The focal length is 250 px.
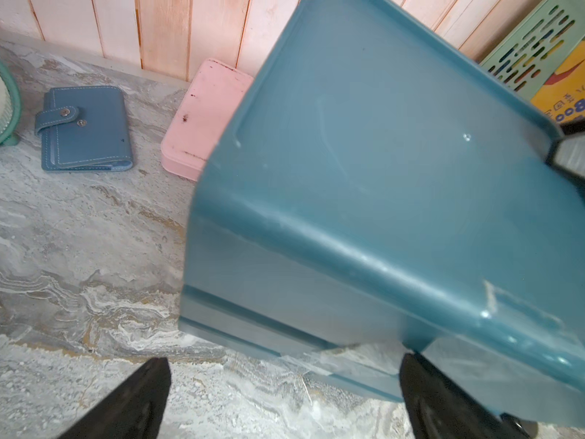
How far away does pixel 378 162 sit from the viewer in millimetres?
85

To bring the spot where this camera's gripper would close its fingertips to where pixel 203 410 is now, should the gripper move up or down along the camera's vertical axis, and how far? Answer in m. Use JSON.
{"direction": "down", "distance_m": 0.104}

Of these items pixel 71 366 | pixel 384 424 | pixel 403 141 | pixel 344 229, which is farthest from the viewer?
pixel 384 424

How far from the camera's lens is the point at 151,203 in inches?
10.70

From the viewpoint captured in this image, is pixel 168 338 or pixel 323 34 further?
pixel 168 338

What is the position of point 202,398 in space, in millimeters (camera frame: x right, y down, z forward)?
(-80, 148, 212)

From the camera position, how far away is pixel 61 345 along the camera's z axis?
7.54 inches

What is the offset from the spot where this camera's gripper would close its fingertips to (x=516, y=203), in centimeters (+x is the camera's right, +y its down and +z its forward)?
(10.1, -5.9, 1.7)

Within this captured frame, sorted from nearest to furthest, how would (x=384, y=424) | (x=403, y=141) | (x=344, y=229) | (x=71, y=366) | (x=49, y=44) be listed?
1. (x=344, y=229)
2. (x=403, y=141)
3. (x=71, y=366)
4. (x=384, y=424)
5. (x=49, y=44)

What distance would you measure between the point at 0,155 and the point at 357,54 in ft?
1.115

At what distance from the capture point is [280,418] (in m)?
0.230

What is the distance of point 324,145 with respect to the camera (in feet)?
0.260

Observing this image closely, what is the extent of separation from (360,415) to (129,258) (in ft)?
0.931

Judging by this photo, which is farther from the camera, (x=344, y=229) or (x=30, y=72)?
(x=30, y=72)

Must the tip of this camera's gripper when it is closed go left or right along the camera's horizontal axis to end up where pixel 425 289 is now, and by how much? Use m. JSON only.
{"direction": "right", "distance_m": 0.039}

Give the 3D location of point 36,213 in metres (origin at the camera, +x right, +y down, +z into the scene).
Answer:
(-0.243, -0.005, 0.224)

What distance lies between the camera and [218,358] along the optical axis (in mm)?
231

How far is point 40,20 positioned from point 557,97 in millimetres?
681

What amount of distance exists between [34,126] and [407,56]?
1.153 ft

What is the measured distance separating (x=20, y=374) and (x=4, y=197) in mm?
151

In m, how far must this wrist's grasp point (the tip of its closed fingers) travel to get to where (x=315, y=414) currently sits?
0.200

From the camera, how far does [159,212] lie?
0.270 m

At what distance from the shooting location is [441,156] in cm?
10.2

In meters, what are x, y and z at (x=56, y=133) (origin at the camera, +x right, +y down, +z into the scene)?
(-0.246, -0.084, 0.249)

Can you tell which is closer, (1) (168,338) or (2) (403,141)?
(2) (403,141)

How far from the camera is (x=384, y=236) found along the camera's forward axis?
70mm

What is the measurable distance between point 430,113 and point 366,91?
36mm
